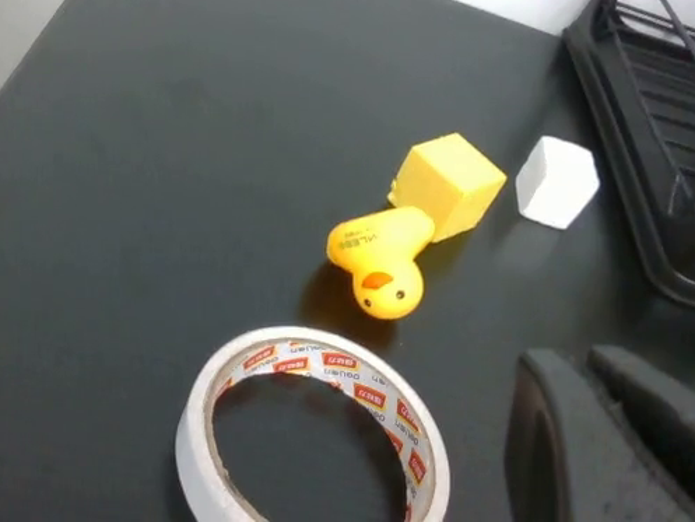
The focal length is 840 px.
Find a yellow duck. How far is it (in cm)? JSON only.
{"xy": [376, 245], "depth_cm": 36.4}
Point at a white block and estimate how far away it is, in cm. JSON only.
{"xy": [557, 182], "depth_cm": 45.6}
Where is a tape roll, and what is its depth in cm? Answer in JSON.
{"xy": [327, 357], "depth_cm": 33.2}
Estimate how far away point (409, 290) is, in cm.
36.0
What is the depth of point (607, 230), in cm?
48.8
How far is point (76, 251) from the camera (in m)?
0.358
